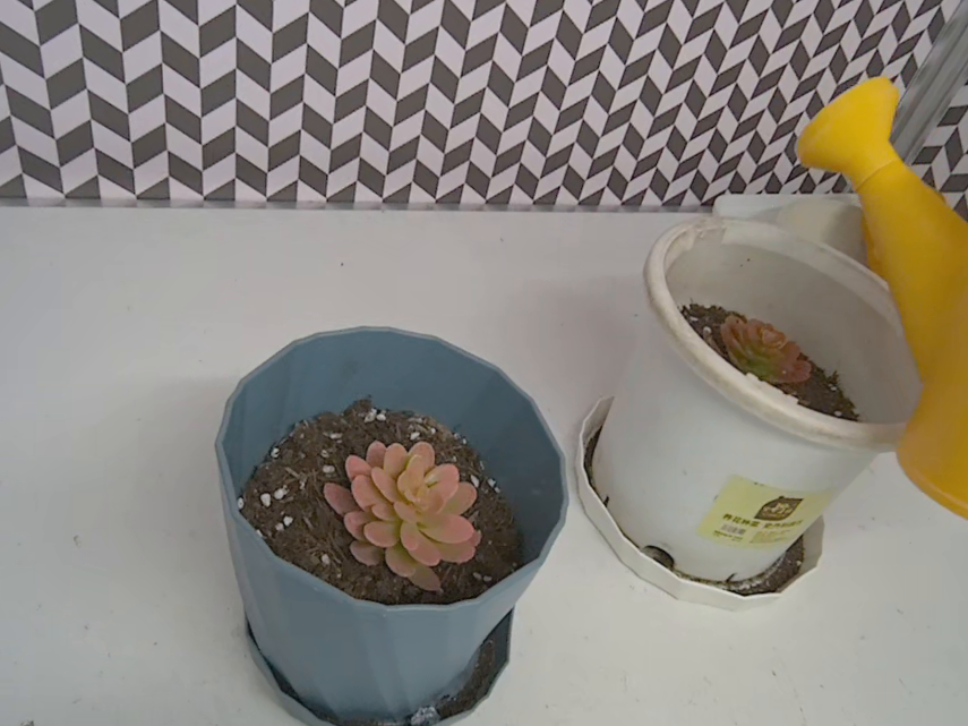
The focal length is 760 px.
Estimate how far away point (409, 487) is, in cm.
32.2
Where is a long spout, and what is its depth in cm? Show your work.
Position in the image: (917, 233)
Edge pixels: (834, 99), (951, 303)
Apparent size = sqrt((951 - 834)^2 + (303 - 99)^2) = 235 px
True size: about 9.6 cm
Distance from the camera = focal length * true size / apparent size = 760 * 9.6 / 235 = 31.0 cm
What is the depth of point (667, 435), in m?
0.412
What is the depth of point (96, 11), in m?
0.510
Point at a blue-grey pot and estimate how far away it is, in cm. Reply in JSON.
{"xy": [366, 658], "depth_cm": 30.5}
